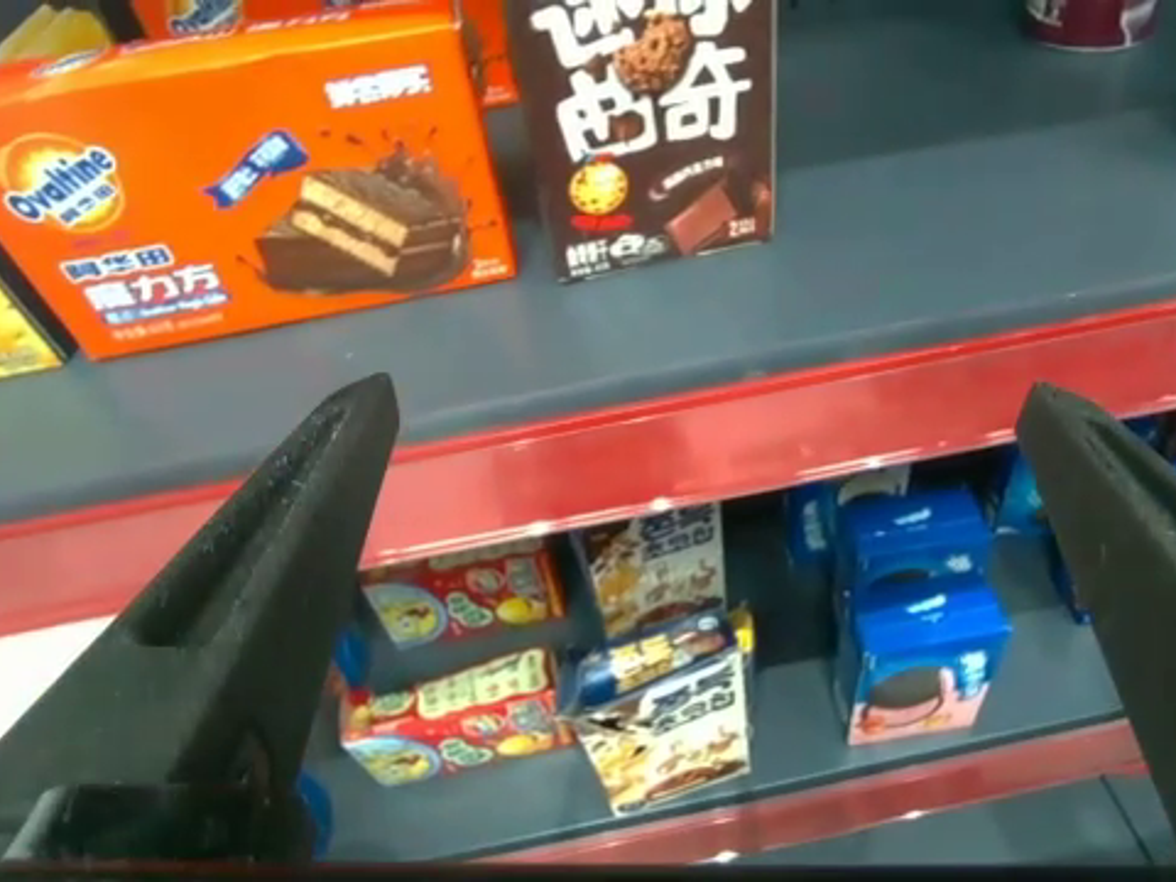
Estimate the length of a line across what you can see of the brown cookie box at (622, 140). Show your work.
True span ≈ 8.9 cm
Endpoints: (532, 140), (770, 140)
Span in pixels = 770 - 532 = 238 px
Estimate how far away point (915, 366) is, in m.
0.282
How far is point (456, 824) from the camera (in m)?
0.576
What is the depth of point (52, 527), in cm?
26.7
